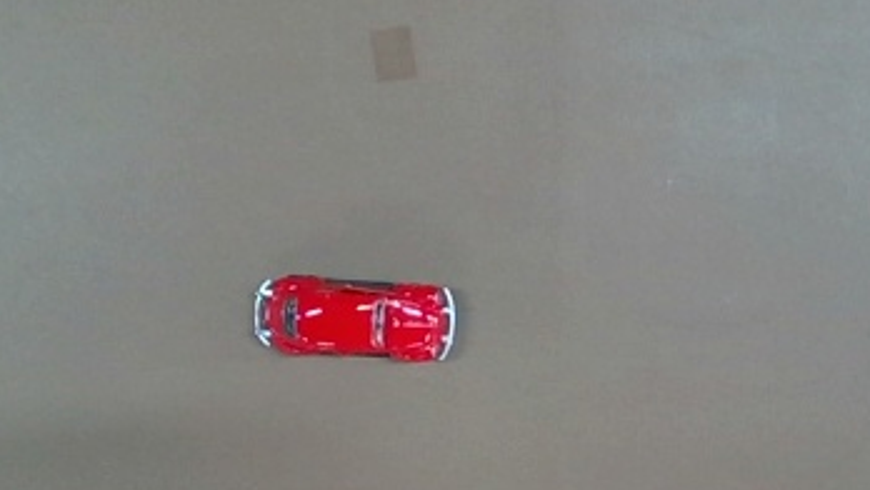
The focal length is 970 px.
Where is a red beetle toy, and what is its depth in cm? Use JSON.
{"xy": [356, 316], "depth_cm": 55.7}
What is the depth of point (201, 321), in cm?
58.5
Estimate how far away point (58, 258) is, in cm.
57.9
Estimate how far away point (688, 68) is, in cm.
55.9
